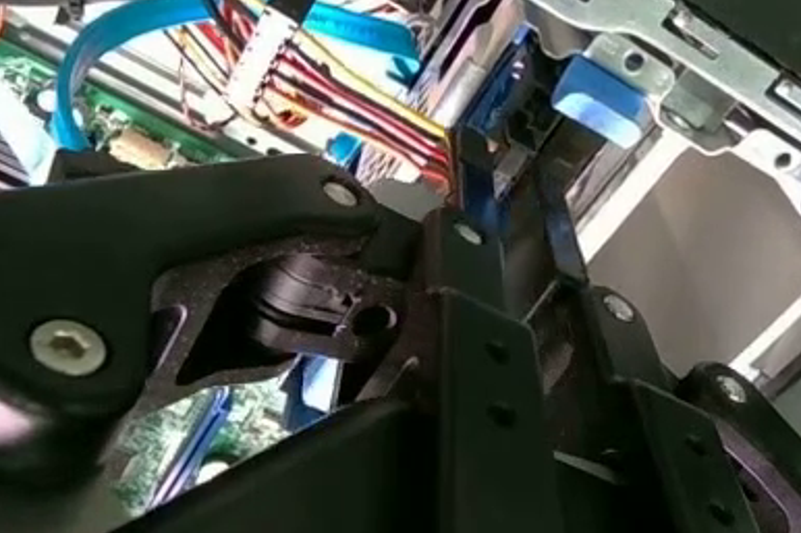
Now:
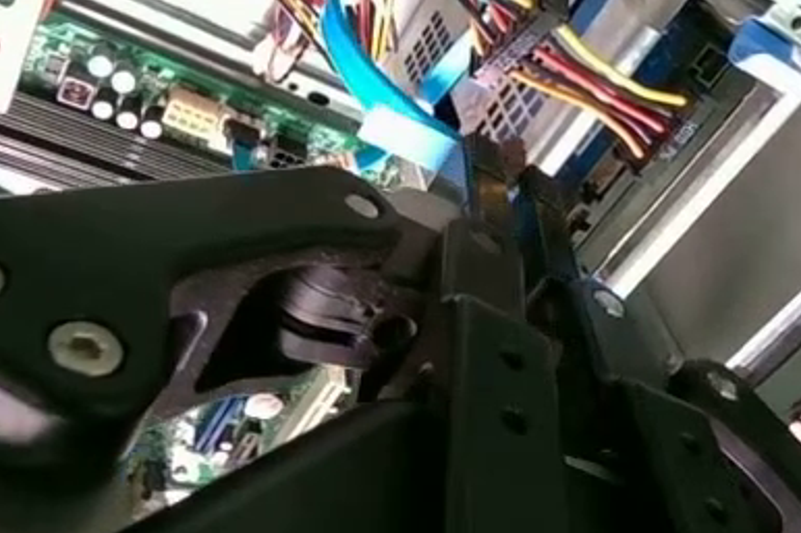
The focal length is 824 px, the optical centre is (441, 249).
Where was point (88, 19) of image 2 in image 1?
[43, 54]
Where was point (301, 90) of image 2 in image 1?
[260, 145]
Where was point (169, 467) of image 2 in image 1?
hidden
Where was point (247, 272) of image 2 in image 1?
on the gripper
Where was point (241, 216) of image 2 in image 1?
on the gripper
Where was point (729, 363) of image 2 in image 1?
hidden
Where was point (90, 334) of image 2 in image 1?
on the gripper
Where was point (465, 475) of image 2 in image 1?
on the gripper
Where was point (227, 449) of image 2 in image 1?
hidden
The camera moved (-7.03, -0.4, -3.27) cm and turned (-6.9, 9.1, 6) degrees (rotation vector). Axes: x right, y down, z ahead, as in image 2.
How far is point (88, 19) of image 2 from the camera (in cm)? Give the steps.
Same point in image 1: (43, 54)
Lens distortion: small
Without the rotation = (43, 54) rotated by (6.9, -9.1, -6) degrees = (-180, -24)
Parallax in x = -180 - 88 = -268 px
Pixels from centre = -180 - 441 = -621 px
Depth = (focal length * move right - pixels from centre * move ahead) / parallax = (824 * (-7.03) - (-621) * (-3.27)) / (-268) = (-5792.72 - 2030.67) / (-268) = -7823.39 / (-268) = 29.2 cm
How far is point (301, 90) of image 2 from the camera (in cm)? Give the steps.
Same point in image 1: (260, 145)
Lens distortion: small
Without the rotation = (260, 145) rotated by (6.9, -9.1, -6) degrees = (95, 62)
Parallax in x = 95 - 301 = -206 px
Pixels from centre = 95 - 441 = -346 px
Depth = (focal length * move right - pixels from centre * move ahead) / parallax = (824 * (-7.03) - (-346) * (-3.27)) / (-206) = (-5792.72 - 1131.42) / (-206) = -6924.14 / (-206) = 33.6 cm
